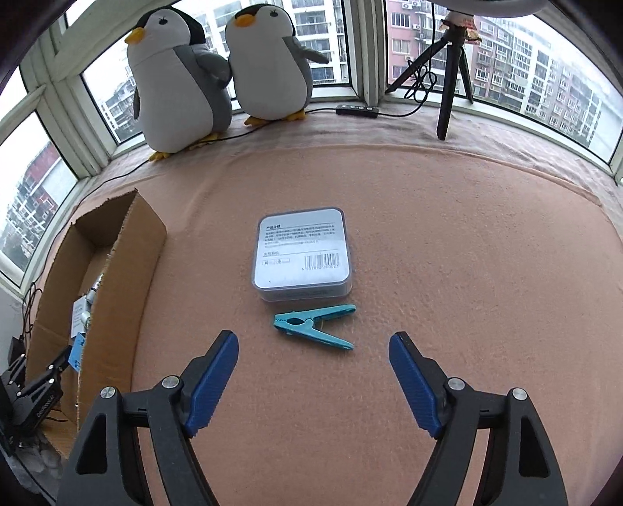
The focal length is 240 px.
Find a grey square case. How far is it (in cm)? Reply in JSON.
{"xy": [301, 253], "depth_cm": 16.8}
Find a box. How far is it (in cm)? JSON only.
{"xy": [116, 280], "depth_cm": 14.8}
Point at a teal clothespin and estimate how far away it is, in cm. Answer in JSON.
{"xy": [309, 323], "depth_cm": 15.5}
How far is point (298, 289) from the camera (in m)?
0.158
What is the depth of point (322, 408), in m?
0.135
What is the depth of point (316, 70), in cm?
32.8
